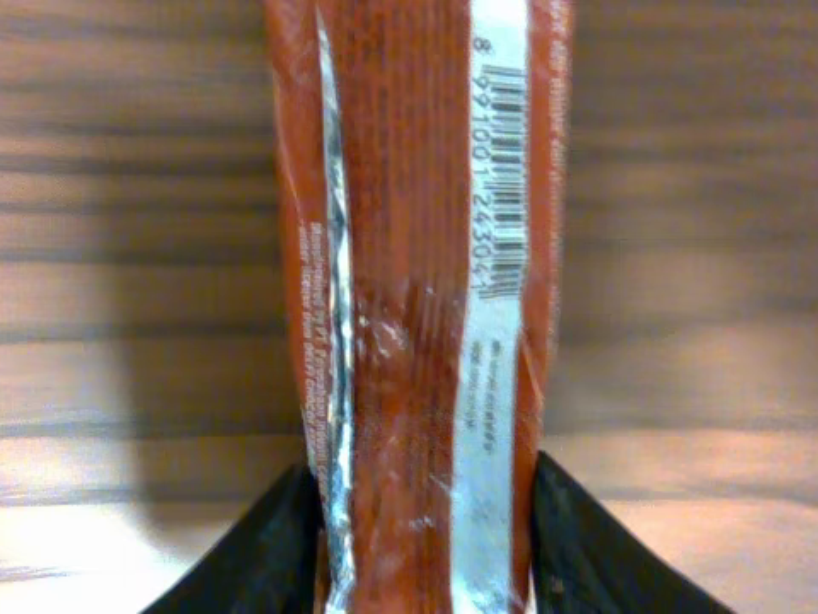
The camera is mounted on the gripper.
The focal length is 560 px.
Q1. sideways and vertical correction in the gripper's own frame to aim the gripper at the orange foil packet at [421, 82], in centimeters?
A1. 0.2cm to the right, 6.7cm up

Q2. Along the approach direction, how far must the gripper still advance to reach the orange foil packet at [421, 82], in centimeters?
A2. 0.6cm

